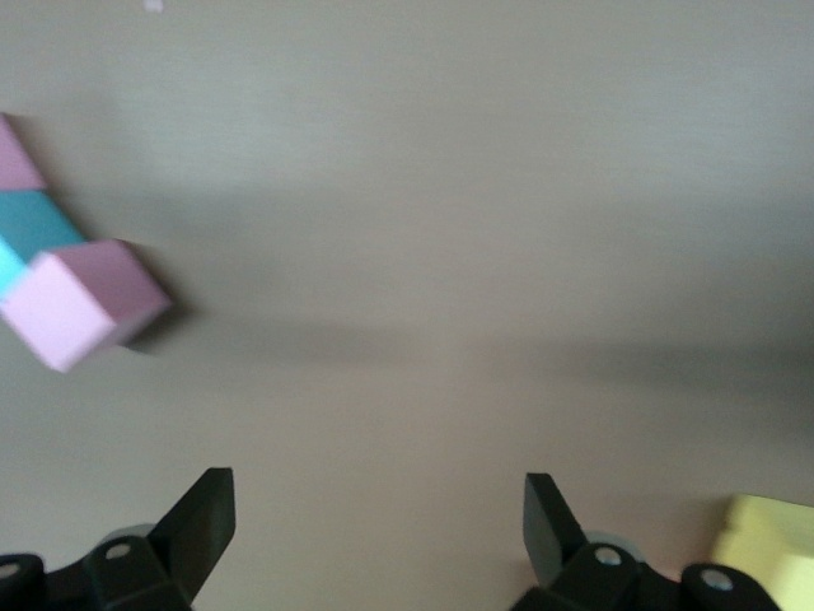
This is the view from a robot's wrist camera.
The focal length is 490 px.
You point straight at the light blue block at pixel [34, 225] after moving 25.3 centimetres to the left and 10.6 centimetres up.
For the fingers to line up with the small pink foam block at pixel [83, 298], the hand should shift 19.9 centimetres to the left.
Counting only the direction the gripper points, the light blue block at pixel [34, 225] is ahead of the jaw tips by 18.7 centimetres.
Looking down the gripper's axis, the fingertips are behind the small pink foam block at pixel [83, 298] by 15.3 centimetres.
The gripper-frame vertical offset from the gripper line to the small pink foam block at pixel [83, 298] comes out to 5.7 centimetres up.
